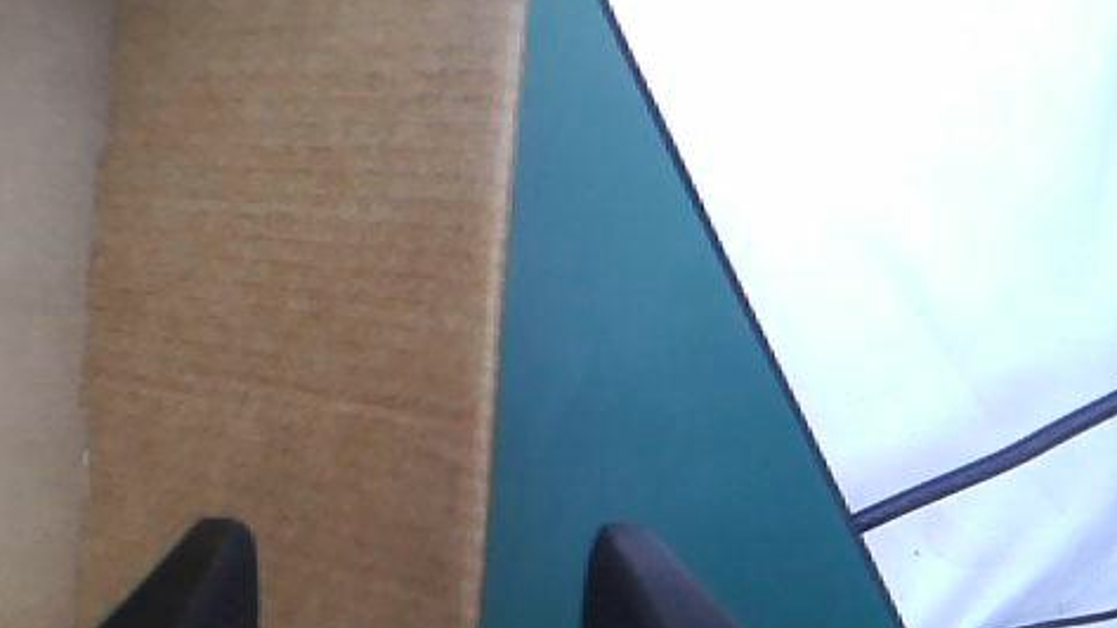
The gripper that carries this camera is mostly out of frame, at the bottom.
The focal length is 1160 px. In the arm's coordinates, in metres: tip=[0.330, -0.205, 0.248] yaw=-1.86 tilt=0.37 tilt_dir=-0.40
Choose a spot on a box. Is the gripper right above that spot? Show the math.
Box: pixel (230, 88)
Spot straight below the gripper: (391, 483)
Error right in the picture ≈ -0.034 m
Error up in the picture ≈ 0.074 m
Picture right, in the arm's axes = (cos(yaw), sin(yaw)) = (cos(-1.86), sin(-1.86)) = (-0.285, -0.958)
Picture up, in the arm's axes = (-sin(yaw), cos(yaw)) = (0.958, -0.285)
Move = error right × picture right + error up × picture up = -0.034 × (-0.285, -0.958) + 0.074 × (0.958, -0.285) = (0.081, 0.011) m
Target = tip + move = (0.330, -0.205) + (0.081, 0.011) = (0.411, -0.194) m
Length of the move = √(0.081² + 0.011²) = 0.082 m
Lined up (within 0.02 m)? 0.082 ≥ 0.02, so no
